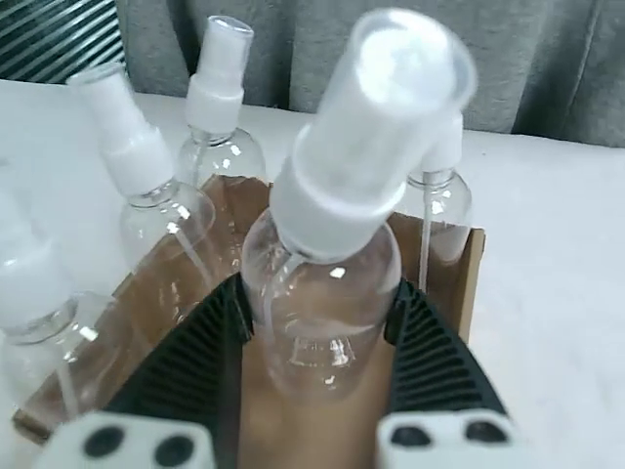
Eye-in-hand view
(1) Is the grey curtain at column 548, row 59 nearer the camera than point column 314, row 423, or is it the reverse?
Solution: point column 314, row 423
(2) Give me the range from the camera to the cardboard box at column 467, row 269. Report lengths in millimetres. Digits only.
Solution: 197
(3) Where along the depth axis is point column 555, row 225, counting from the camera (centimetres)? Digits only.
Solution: 30.2
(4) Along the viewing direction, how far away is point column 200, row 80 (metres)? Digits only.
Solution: 0.164
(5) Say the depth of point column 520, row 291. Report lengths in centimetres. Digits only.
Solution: 26.5
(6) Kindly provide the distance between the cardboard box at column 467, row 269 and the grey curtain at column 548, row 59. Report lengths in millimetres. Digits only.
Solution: 187
